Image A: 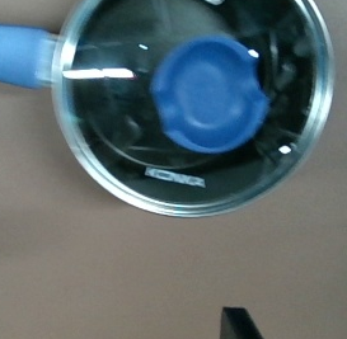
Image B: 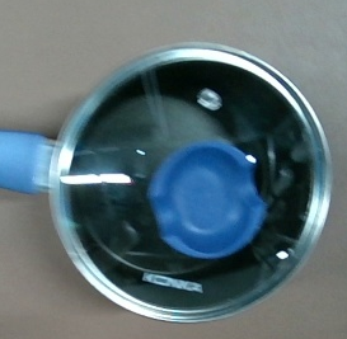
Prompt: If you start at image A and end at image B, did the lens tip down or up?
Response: Up.

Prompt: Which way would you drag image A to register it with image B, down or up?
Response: Down.

